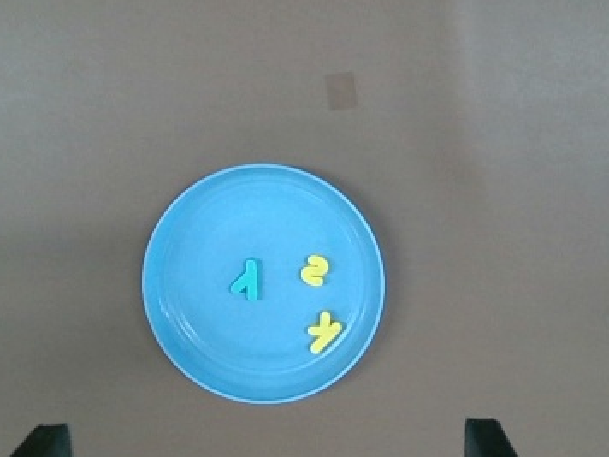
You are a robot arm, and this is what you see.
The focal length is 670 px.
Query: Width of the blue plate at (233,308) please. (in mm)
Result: 198 millimetres
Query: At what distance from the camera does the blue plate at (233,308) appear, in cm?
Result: 56.1 centimetres from the camera.
